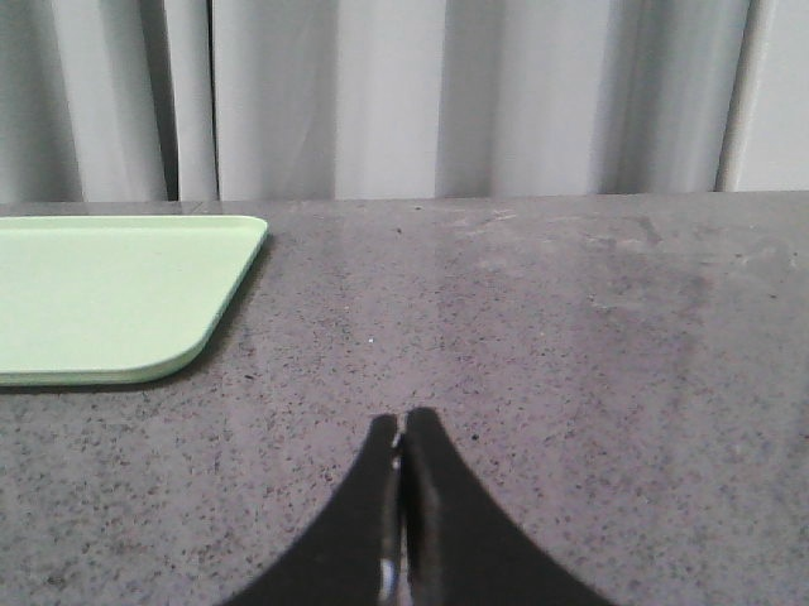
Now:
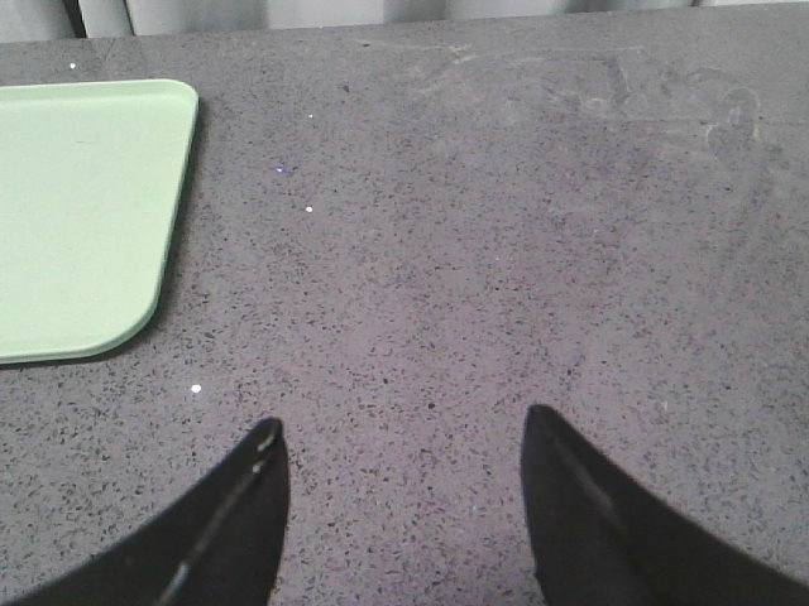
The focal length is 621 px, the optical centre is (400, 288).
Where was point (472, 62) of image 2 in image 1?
[513, 218]
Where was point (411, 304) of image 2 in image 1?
[454, 362]
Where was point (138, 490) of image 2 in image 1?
[151, 490]
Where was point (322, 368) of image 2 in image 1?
[361, 404]
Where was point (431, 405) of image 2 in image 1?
[475, 437]
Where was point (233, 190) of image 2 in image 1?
[288, 285]
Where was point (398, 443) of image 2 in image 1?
hidden
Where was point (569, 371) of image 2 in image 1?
[626, 417]
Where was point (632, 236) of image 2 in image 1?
[680, 324]
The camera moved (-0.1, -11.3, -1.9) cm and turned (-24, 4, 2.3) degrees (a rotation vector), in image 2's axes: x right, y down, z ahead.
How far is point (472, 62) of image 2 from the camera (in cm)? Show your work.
Same point in image 1: (513, 218)
Lens distortion: small
Corrected for the turn = (513, 218) rotated by (24, -4, -2.3) degrees = (473, -79)
Parallax in y = -79 - 62 = -141 px
Pixels from centre = -79 - 288 = -367 px
Depth = (focal length * move down - pixels from centre * move ahead) / parallax = (621 * (-11.3) - (-367) * (-1.9)) / (-141) = (-7017.3 - 697.3) / (-141) = -7714.6 / (-141) = 54.7 cm
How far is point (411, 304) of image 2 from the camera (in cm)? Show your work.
Same point in image 1: (454, 362)
Lens distortion: small
Corrected for the turn = (454, 362) rotated by (24, -4, -2.3) degrees = (409, 94)
Parallax in y = 94 - 304 = -210 px
Pixels from centre = 94 - 288 = -194 px
Depth = (focal length * move down - pixels from centre * move ahead) / parallax = (621 * (-11.3) - (-194) * (-1.9)) / (-210) = (-7017.3 - 368.6) / (-210) = -7385.9 / (-210) = 35.2 cm
